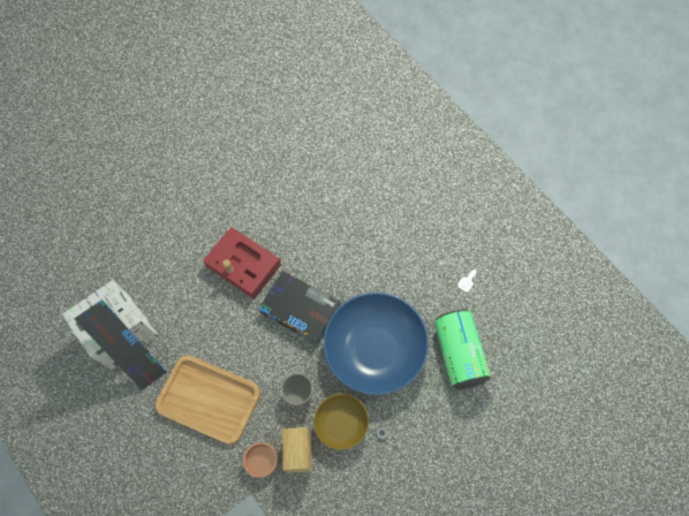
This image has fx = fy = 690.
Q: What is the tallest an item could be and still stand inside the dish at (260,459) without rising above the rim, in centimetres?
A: 1.8
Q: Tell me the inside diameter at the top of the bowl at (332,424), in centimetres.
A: 8.7
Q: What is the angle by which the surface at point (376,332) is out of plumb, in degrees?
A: 89
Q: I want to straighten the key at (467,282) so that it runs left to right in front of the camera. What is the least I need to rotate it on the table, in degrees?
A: 54
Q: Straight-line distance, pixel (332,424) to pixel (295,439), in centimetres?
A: 8.2
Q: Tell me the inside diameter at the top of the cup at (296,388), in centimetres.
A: 4.9
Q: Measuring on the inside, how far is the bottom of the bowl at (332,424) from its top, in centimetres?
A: 2.7
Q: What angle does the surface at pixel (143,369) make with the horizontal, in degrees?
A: 59
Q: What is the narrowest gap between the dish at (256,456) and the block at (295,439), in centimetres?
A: 1.3
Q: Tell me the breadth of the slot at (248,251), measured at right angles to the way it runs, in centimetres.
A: 1.7
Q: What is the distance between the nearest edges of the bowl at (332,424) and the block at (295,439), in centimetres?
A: 0.9
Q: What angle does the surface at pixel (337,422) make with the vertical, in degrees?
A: 90
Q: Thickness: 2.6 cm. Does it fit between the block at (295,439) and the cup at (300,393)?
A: Yes.
